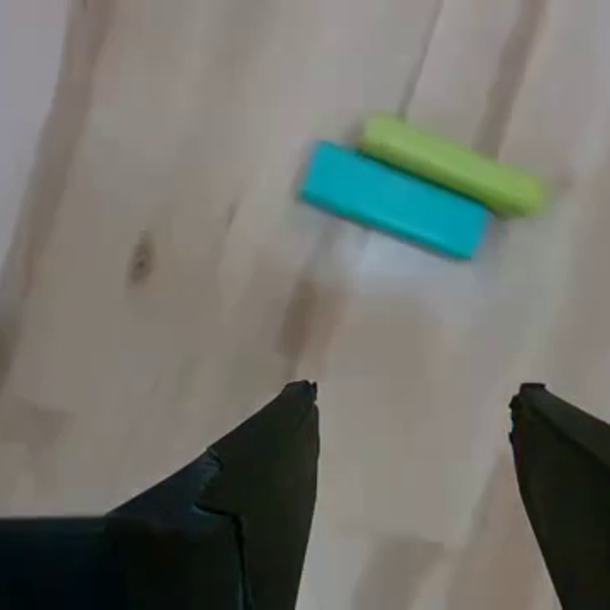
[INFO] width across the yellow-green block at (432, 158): 1.7 centimetres
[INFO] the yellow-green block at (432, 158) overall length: 7.9 centimetres
